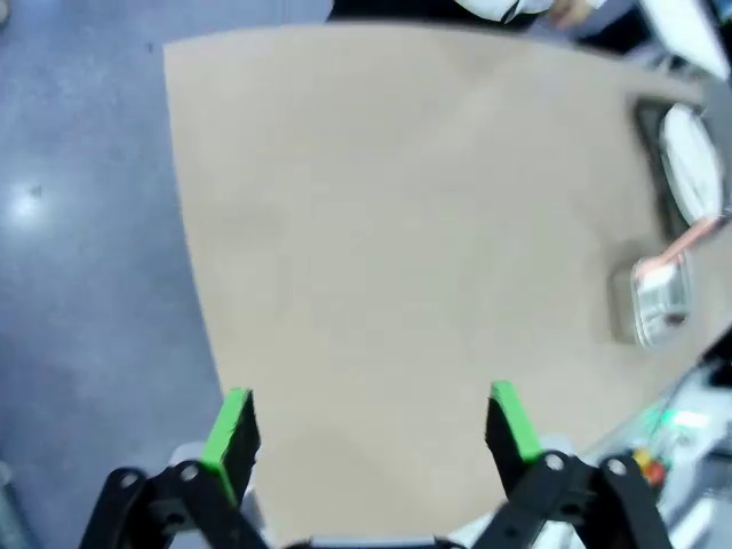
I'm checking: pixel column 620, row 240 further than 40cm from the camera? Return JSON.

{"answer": true}

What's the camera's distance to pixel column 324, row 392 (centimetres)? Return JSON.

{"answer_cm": 38.3}

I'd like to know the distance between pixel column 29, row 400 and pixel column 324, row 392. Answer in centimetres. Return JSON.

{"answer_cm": 111.3}

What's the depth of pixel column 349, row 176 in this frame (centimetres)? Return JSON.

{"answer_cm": 40.9}

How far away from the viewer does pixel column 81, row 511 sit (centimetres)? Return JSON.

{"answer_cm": 90.1}

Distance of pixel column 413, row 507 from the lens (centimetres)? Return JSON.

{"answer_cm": 40.2}

